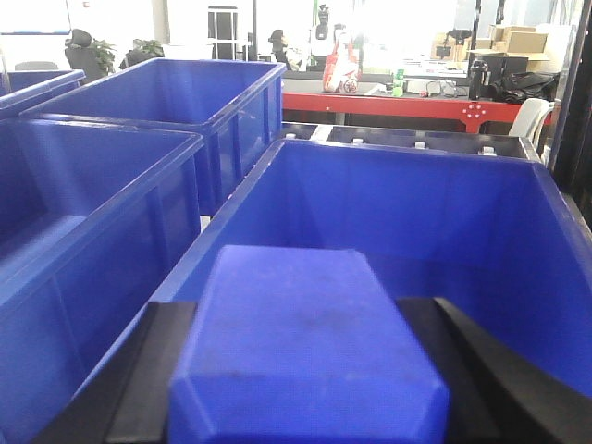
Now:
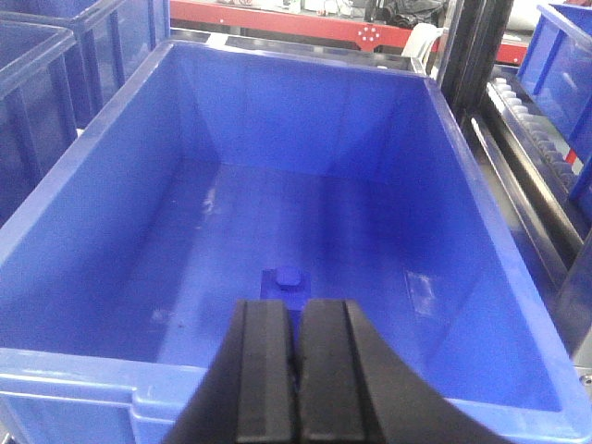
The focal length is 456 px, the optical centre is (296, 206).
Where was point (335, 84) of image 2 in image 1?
[436, 172]
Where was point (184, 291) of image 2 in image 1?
hidden
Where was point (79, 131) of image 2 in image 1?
[201, 218]
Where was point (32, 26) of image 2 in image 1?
[171, 132]
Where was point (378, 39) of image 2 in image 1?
[485, 115]
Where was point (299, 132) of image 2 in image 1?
[401, 218]
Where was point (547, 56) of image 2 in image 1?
out of view
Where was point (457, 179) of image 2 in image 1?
[573, 275]
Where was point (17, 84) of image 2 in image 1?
[157, 183]
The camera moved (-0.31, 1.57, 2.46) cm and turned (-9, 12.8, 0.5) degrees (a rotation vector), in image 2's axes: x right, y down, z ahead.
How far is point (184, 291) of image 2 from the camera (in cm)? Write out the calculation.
In image 1: hidden, so can't triangulate
Estimated depth ≈ 47.1 cm
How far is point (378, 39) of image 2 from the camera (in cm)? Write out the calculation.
In image 1: (485, 115)
Lens distortion: small
Corrected for the turn = (485, 115) rotated by (9, -12.8, -0.5) degrees = (378, 45)
Shift in y = 45 - 39 = 6 px, too small to triangulate
Estimated depth ≈ 177.3 cm
